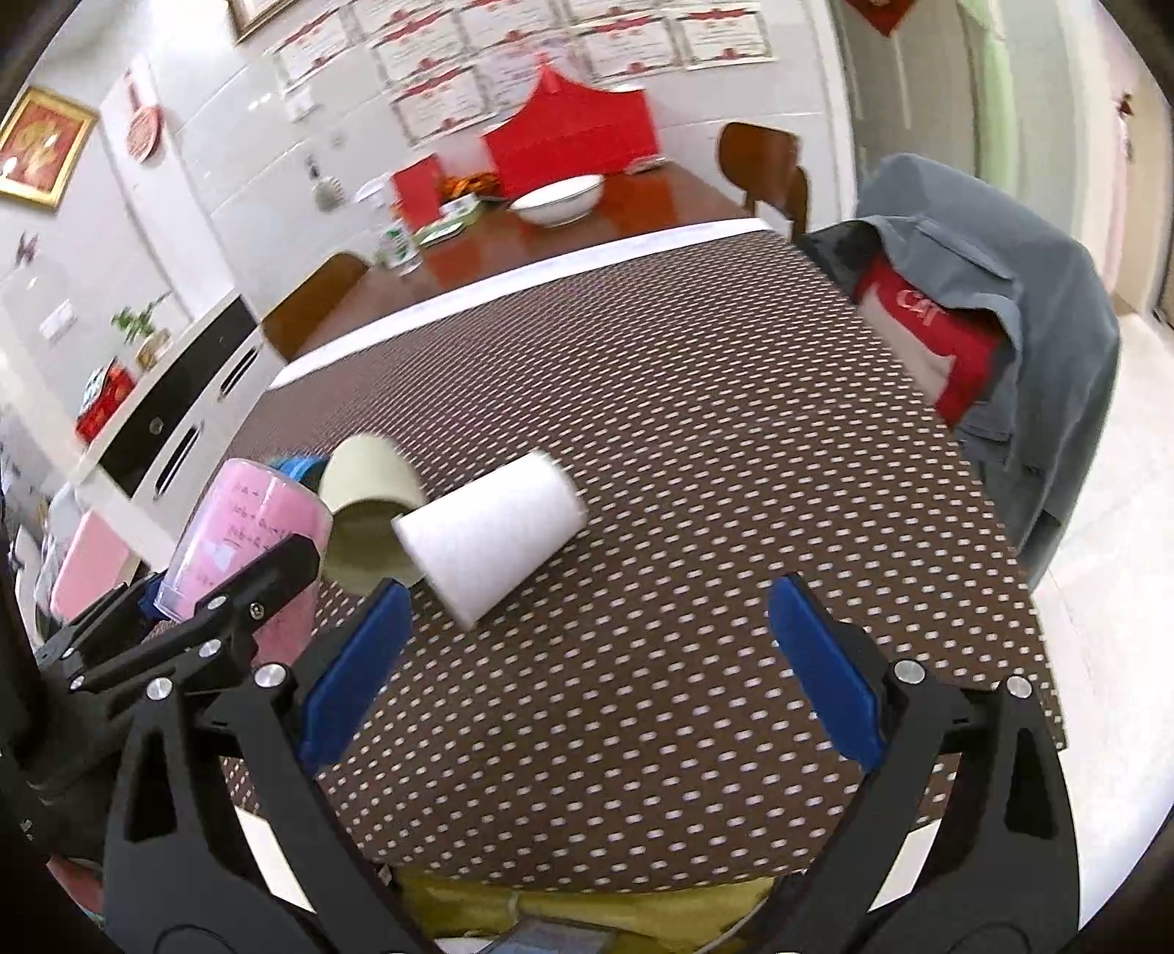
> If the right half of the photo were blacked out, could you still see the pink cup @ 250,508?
yes
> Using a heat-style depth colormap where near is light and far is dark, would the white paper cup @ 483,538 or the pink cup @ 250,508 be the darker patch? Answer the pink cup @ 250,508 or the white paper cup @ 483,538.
the white paper cup
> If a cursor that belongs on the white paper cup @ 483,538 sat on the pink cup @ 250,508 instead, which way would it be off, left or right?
left
